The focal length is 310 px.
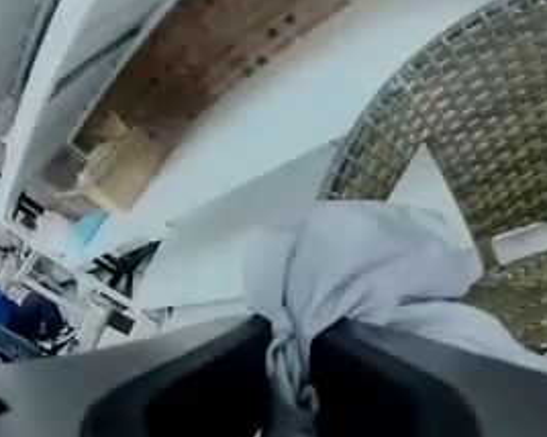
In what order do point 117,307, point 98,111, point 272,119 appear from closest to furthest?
point 272,119 → point 98,111 → point 117,307

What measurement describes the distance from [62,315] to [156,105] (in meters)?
2.23

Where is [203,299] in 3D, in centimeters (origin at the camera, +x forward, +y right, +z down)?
(122.3, -28.0, 32.5)

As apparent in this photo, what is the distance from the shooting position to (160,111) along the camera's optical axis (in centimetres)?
135.7

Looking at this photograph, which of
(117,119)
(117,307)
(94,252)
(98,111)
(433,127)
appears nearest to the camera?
(433,127)

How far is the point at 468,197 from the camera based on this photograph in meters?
0.33

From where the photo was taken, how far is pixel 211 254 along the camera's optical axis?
4.539 feet

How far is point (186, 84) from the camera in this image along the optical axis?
1.21 metres

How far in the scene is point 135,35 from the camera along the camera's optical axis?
3.161 feet

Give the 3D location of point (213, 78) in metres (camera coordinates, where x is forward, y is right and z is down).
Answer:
(1.165, -0.253, -0.567)

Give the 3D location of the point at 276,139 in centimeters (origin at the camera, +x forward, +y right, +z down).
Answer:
(56.0, 0.5, -14.6)

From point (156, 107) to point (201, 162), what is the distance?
0.74m

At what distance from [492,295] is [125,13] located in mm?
1002

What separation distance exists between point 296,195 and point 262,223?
0.18 meters

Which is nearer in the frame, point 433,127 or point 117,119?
point 433,127

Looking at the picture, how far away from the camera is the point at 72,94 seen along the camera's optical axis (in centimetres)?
83.7

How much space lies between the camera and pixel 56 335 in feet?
7.85

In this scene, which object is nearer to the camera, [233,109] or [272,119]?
[272,119]

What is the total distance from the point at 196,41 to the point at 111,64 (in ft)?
1.16

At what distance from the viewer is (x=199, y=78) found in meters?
1.18

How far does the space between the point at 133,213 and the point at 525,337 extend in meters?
1.04

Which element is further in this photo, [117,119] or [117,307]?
[117,307]

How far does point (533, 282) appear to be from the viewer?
1.057 ft
